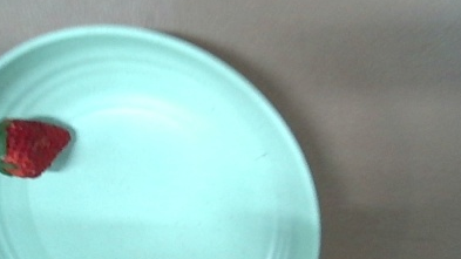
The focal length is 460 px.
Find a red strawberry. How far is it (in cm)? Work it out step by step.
Position in the image: (24, 147)
Edge pixels: (24, 177), (30, 121)
Apparent span = √((30 − 24)² + (177 − 121)²) = 56 px
True span ≈ 2.8 cm
Distance from the camera = focal length × true span ÷ apparent span = 460 × 2.8 ÷ 56 = 23.0 cm
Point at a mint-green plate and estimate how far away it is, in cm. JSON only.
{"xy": [180, 208], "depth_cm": 24.0}
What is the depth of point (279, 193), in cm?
22.1
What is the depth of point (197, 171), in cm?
23.2
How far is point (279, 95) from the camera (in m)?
0.218
